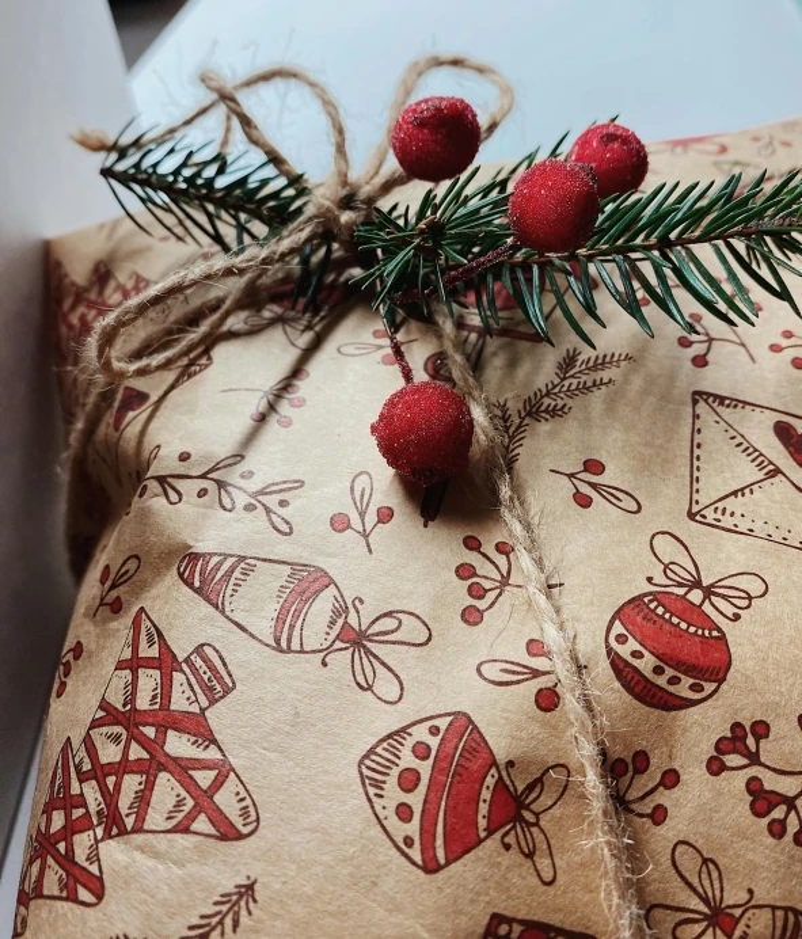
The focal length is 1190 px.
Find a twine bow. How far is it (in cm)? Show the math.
Position in the image: (272, 255)
Opposite edges: (92, 373), (459, 56)
Apparent span = √((459 - 92)² + (373 - 56)²) = 485 px
Real span ≈ 9.7 cm
Depth = focal length × real span / apparent span = 1190 × 9.7 / 485 = 23.8 cm
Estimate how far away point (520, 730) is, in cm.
19.9
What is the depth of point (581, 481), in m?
0.220
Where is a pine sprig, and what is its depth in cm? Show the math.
Position in the image: (204, 192)
Opposite edges: (101, 170), (299, 213)
Apparent span = √((299 - 101)² + (213 - 170)²) = 203 px
Real span ≈ 4.2 cm
Depth = focal length × real span / apparent span = 1190 × 4.2 / 203 = 24.6 cm
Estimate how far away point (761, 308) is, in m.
0.243
